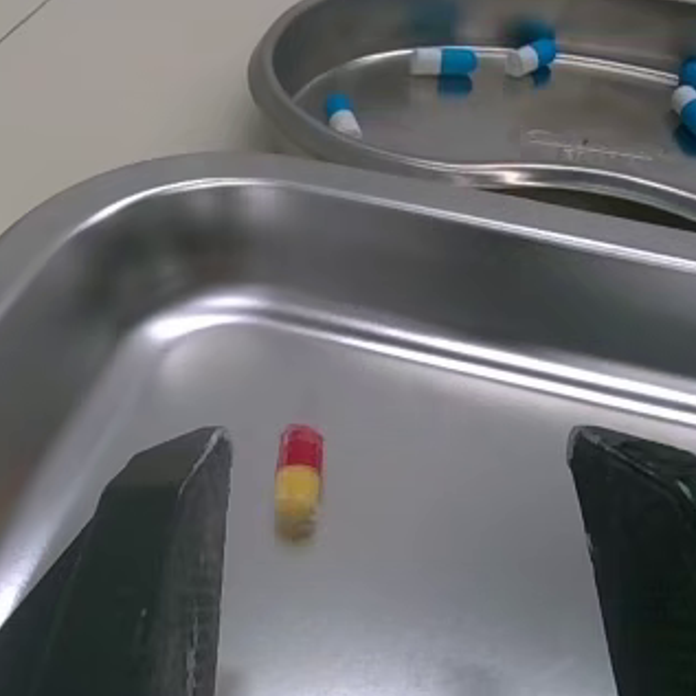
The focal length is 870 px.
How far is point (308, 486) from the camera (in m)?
0.15
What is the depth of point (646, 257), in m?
0.17
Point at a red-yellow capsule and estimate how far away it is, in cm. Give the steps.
Pixel: (299, 446)
Endpoints: (298, 424), (298, 536)
Size in the image = 536 - 424 = 112 px
Physical size ≈ 2.1 cm
Distance = focal length * physical size / size in the image = 870 * 2.1 / 112 = 16.3 cm
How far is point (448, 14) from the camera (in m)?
0.25
